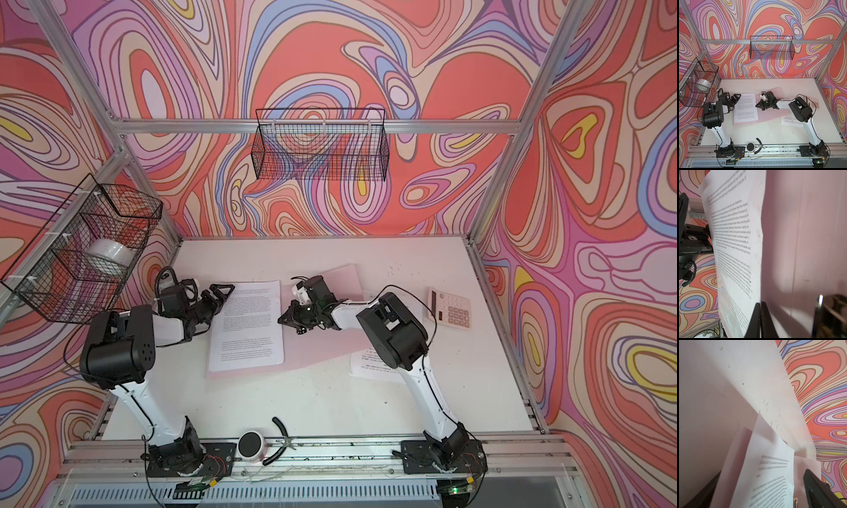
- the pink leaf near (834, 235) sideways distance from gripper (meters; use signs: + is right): +0.038
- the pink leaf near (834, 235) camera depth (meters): 0.047
